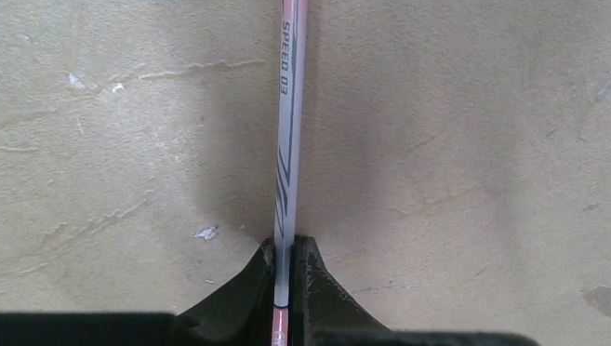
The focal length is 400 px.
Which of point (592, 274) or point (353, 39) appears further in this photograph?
point (592, 274)

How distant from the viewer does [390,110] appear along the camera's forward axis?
0.433 feet

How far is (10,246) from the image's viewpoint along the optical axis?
13.8 cm

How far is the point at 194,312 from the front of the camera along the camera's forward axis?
81 mm

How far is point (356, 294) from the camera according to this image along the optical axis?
0.556 ft

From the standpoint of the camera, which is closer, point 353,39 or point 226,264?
point 353,39

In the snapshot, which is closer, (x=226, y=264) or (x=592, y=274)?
(x=226, y=264)

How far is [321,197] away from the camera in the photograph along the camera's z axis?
0.145 m

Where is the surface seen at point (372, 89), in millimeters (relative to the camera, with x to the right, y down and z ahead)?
(21, -27, 128)

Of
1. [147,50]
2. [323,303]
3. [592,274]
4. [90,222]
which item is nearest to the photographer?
[323,303]

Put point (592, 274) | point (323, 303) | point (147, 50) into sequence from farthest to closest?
point (592, 274) → point (147, 50) → point (323, 303)

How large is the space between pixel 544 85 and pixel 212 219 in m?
0.124

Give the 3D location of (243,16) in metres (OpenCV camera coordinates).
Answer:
(-0.018, -0.044, 0.113)

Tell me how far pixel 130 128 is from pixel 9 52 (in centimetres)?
3.6

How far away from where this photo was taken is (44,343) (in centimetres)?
3.2

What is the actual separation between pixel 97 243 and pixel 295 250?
7.1 cm

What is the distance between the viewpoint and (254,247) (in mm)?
151

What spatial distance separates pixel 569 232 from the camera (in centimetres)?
16.8

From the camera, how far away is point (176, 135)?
0.127 m

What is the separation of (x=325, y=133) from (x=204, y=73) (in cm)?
4.3

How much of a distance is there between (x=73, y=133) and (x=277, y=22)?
0.071 meters

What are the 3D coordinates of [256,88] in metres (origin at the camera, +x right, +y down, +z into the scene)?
(-0.015, -0.026, 0.123)

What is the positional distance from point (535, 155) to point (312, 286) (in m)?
0.105
